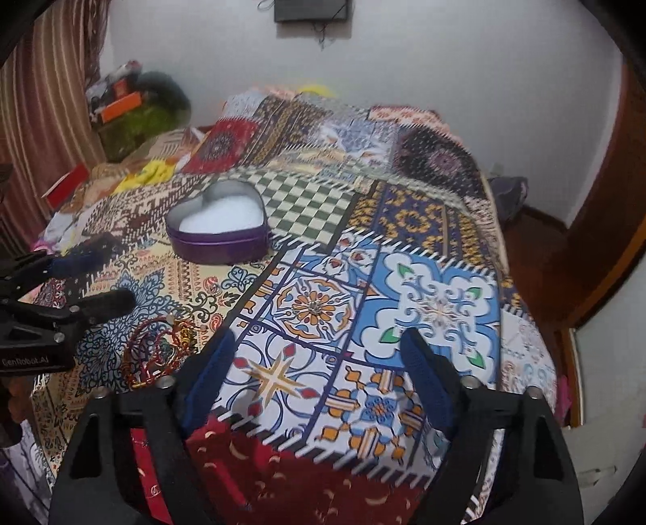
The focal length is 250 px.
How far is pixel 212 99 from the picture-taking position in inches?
50.80

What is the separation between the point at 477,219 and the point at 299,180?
362 millimetres

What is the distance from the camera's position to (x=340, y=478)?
0.090m

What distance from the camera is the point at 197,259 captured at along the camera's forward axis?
0.678ft

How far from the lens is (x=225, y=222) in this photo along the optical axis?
224mm

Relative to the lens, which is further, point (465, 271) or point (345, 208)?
point (345, 208)

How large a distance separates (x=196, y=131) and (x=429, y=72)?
121.8 centimetres

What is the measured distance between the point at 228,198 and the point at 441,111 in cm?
141.4

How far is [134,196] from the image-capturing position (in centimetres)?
29.8

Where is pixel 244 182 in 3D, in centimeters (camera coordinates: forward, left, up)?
(25.4, 7.7, 9.2)

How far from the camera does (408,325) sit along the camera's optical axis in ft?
0.584

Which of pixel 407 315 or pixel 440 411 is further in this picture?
pixel 407 315

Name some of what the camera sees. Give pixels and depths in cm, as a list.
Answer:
- jewelry (161, 351): 14.8 cm

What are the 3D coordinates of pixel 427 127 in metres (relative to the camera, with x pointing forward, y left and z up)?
(0.576, -0.320, 0.395)

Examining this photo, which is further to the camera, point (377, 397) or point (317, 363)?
point (317, 363)

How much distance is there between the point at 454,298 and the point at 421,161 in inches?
18.50

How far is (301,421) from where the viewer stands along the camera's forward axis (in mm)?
120

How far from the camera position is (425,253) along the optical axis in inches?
9.34
